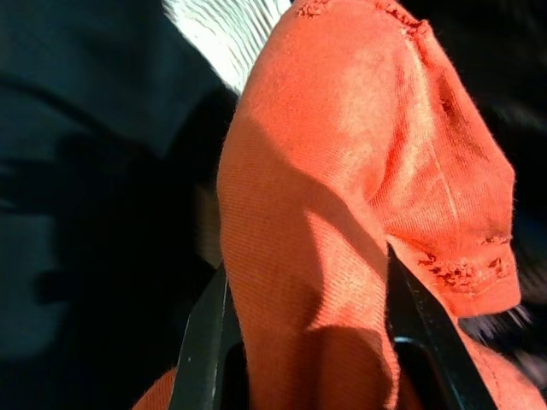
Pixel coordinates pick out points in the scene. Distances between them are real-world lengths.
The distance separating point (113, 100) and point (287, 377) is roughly 5.2 inches.
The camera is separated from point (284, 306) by 2.6 inches.
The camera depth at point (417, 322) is 2.9 inches.
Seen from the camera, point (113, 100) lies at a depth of 5.7 inches.
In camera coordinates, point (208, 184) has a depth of 7.8 inches.
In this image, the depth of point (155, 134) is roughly 6.4 inches.
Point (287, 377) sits 2.6 inches from the camera.
